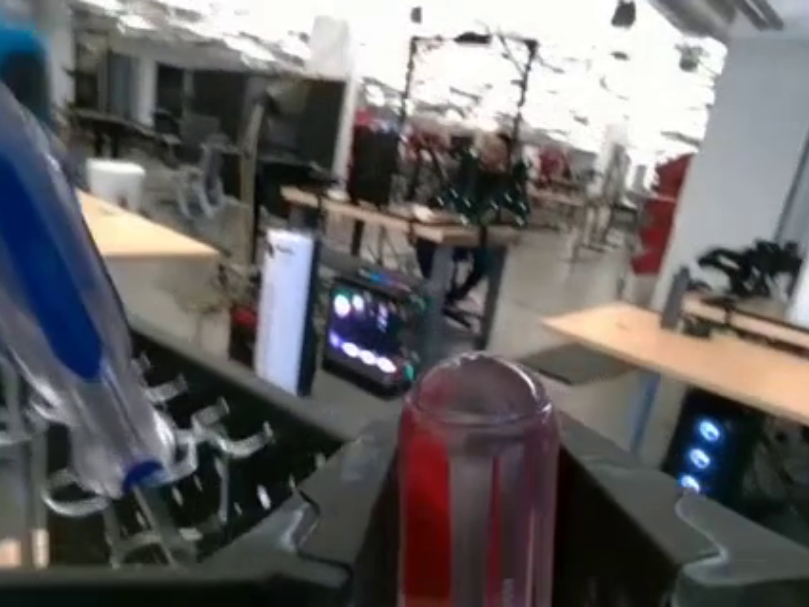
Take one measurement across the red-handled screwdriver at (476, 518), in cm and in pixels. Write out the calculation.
Real span ≈ 2.2 cm
Edges: (398, 518), (554, 518)
Apparent span = 554 − 398 = 156 px
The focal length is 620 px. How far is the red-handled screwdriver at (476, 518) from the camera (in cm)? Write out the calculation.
Depth = focal length × real span / apparent span = 620 × 2.2 / 156 = 8.7 cm
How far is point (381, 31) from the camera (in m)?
4.27
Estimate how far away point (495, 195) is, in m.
3.40
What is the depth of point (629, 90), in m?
4.68
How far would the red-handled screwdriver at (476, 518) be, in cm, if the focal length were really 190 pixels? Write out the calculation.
Depth = focal length × real span / apparent span = 190 × 2.2 / 156 = 2.7 cm
